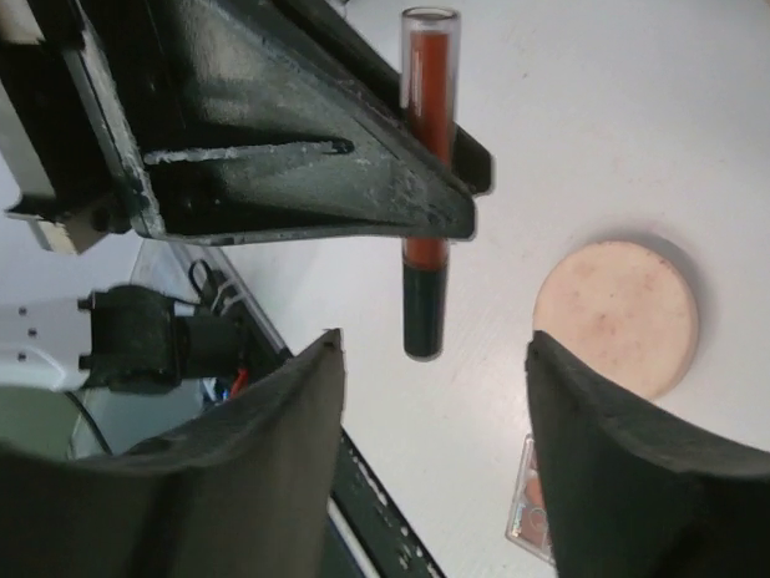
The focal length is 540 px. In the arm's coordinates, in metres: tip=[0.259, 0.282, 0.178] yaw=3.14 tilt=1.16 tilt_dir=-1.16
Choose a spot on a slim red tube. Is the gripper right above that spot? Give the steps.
Slim red tube: pixel (427, 24)
Spot straight below the gripper: (657, 337)
Gap right in the image: about 0.027 m (measured parallel to the ground, though from here the point appears left of the landing spot)
Gap up in the image: about 0.068 m
Image right, in the arm's axes = (cos(yaw), sin(yaw)) = (cos(3.14), sin(3.14)) = (-1.000, 0.002)
Image up, in the arm's axes = (-sin(yaw), cos(yaw)) = (-0.002, -1.000)
Move = gap right * image right + gap up * image up = 0.027 * (-1.000, 0.002) + 0.068 * (-0.002, -1.000) = (-0.027, -0.068) m
Target = tip + move = (0.259, 0.282) + (-0.027, -0.068) = (0.232, 0.214) m
Length of the move = sqrt((-0.027)^2 + (-0.068)^2) = 0.073 m
Lined up (within 0.02 m)? 0.073 >= 0.02, so no
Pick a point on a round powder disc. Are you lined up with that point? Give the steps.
Round powder disc: pixel (614, 310)
Spot straight below the gripper: (657, 337)
Gap right in the image: about -0.021 m
Gap up in the image: about 0.014 m
Image right, in the arm's axes = (cos(yaw), sin(yaw)) = (cos(3.14), sin(3.14)) = (-1.000, 0.002)
Image up, in the arm's axes = (-sin(yaw), cos(yaw)) = (-0.002, -1.000)
Move = gap right * image right + gap up * image up = -0.021 * (-1.000, 0.002) + 0.014 * (-0.002, -1.000) = (0.021, -0.014) m
Target = tip + move = (0.259, 0.282) + (0.021, -0.014) = (0.280, 0.268) m
Length of the move = sqrt(0.021^2 + (-0.014)^2) = 0.025 m
Lined up (within 0.02 m)? 0.025 >= 0.02, so no
